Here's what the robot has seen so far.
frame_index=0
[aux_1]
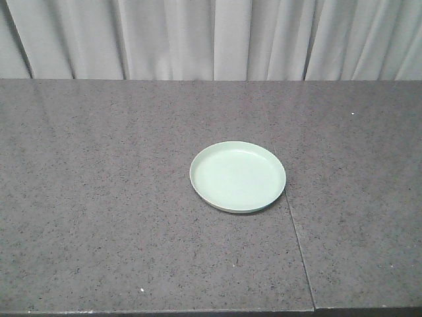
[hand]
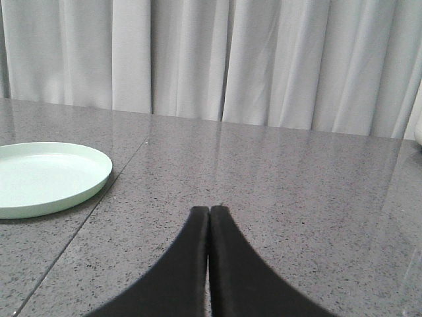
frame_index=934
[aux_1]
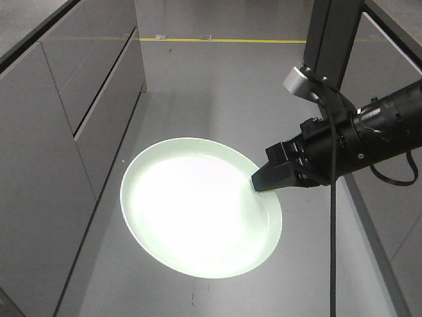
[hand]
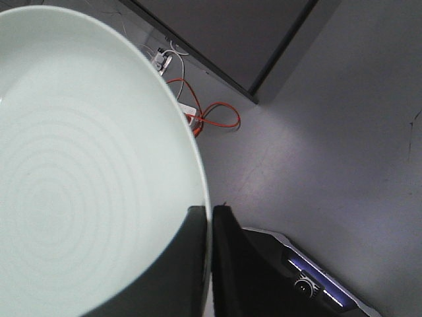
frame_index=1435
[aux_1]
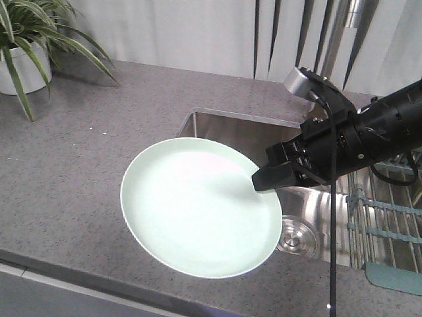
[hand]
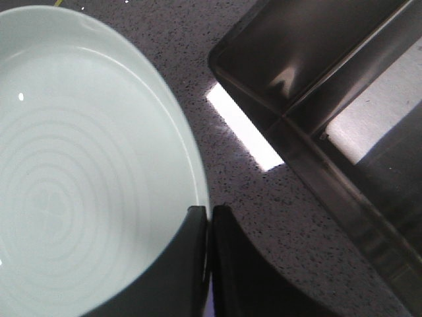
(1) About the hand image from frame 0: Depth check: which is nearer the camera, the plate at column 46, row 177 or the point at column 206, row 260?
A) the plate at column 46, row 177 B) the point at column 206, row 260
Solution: B) the point at column 206, row 260
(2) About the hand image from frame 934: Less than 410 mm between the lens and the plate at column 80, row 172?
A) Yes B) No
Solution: A) Yes
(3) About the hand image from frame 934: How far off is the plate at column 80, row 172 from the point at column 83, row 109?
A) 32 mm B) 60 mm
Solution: A) 32 mm
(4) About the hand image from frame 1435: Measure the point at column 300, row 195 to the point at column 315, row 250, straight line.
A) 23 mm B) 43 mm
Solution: B) 43 mm
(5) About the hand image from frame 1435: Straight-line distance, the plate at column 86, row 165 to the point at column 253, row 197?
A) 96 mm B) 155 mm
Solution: B) 155 mm
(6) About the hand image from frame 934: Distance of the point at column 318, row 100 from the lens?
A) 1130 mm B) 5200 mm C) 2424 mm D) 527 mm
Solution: A) 1130 mm
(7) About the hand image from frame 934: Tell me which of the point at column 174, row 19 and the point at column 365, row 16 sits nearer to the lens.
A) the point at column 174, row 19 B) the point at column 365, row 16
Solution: A) the point at column 174, row 19
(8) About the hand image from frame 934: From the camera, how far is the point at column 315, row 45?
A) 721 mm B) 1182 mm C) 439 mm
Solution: B) 1182 mm
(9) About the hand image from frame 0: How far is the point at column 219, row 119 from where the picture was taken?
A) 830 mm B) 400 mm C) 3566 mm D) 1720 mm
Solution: A) 830 mm
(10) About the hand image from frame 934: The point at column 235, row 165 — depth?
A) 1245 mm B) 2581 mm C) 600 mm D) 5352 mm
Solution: A) 1245 mm
